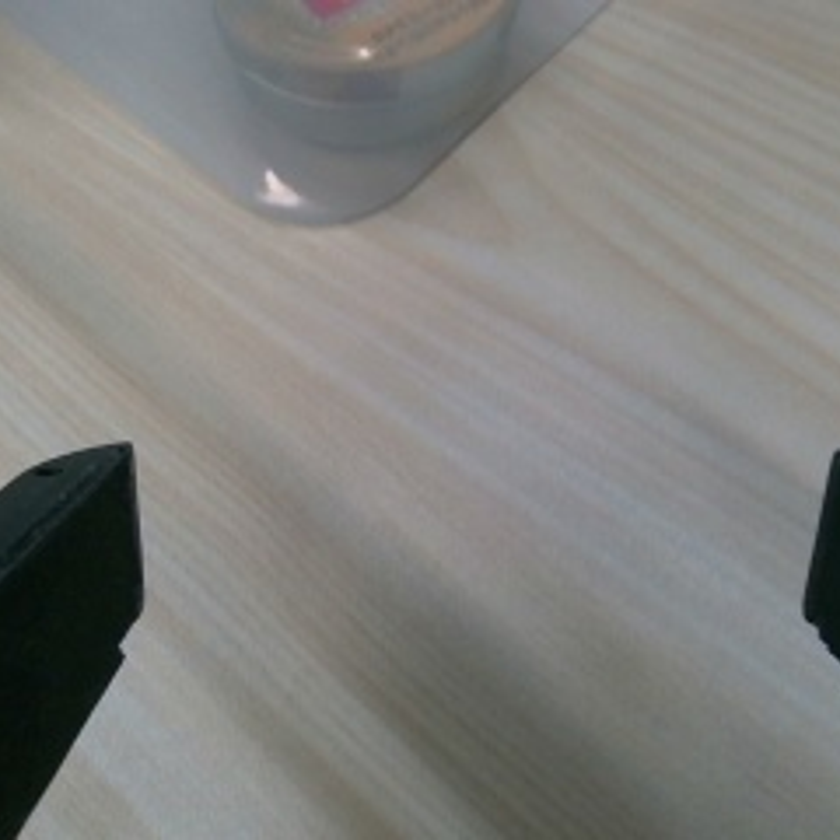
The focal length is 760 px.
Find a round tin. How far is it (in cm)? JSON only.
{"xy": [365, 71], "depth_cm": 18.7}
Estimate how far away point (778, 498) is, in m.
0.15
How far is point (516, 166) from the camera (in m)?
0.18
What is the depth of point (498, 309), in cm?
16.3
